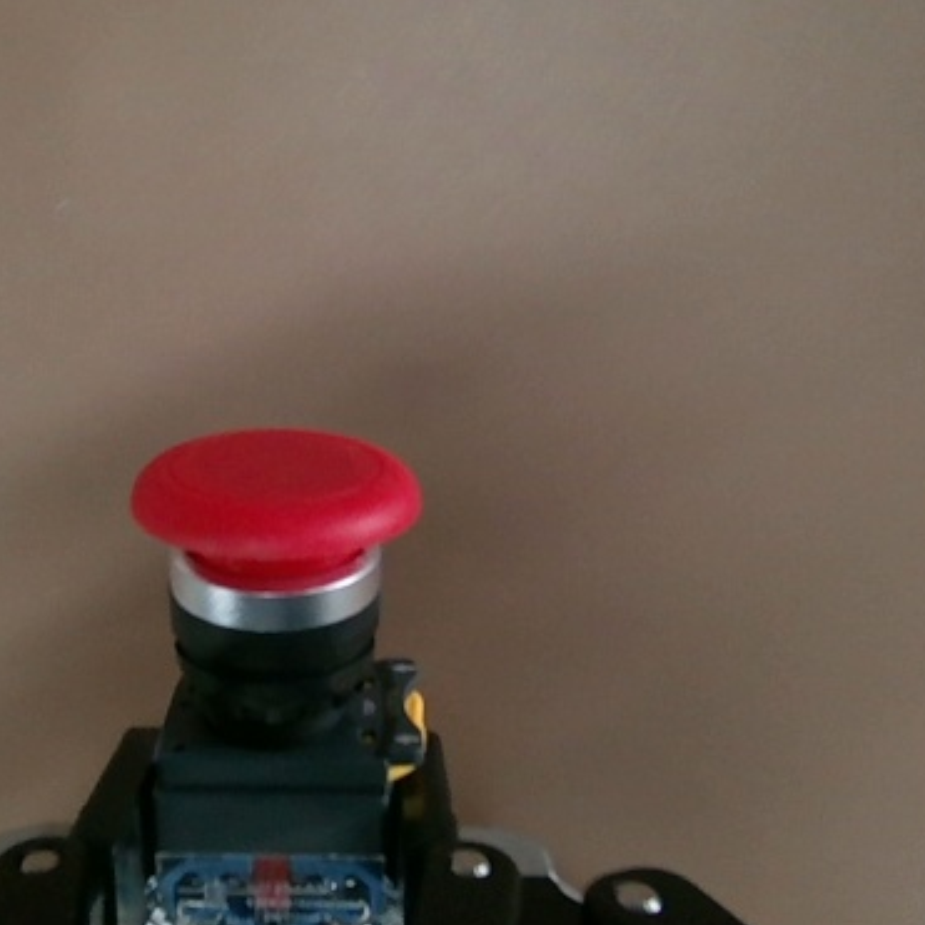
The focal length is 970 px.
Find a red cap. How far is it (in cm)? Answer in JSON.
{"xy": [275, 509], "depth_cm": 12.1}
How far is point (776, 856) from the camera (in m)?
0.433
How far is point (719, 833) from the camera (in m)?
0.432
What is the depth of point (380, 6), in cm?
35.8
